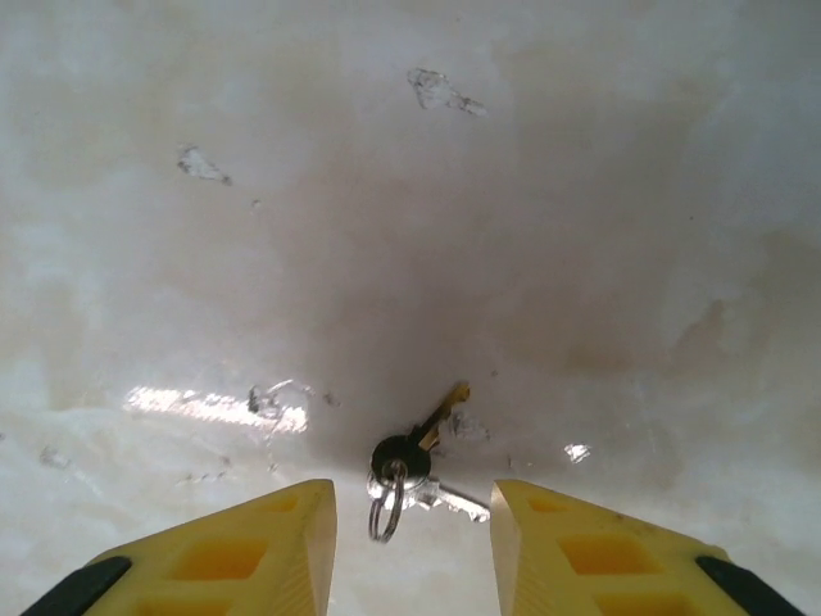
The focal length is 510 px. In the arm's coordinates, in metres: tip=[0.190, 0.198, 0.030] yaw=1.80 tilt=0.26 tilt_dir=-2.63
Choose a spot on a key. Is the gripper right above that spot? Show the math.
Key: at (417, 444)
Going straight down, the gripper lands at: (420, 451)
Gap right in the image ≈ -0.001 m
Gap up in the image ≈ 0.001 m
Image right, in the arm's axes = (cos(yaw), sin(yaw)) = (cos(1.80), sin(1.80)) = (-0.227, 0.974)
Image up, in the arm's axes = (-sin(yaw), cos(yaw)) = (-0.974, -0.227)
Move = gap right × image right + gap up × image up = -0.001 × (-0.227, 0.974) + 0.001 × (-0.974, -0.227) = (-0.001, -0.001) m
New position = tip + move = (0.190, 0.198) + (-0.001, -0.001) = (0.189, 0.197) m
Length of the move = √((-0.001)² + (-0.001)²) = 0.001 m
Lined up (within 0.02 m)? 0.001 < 0.02, so yes
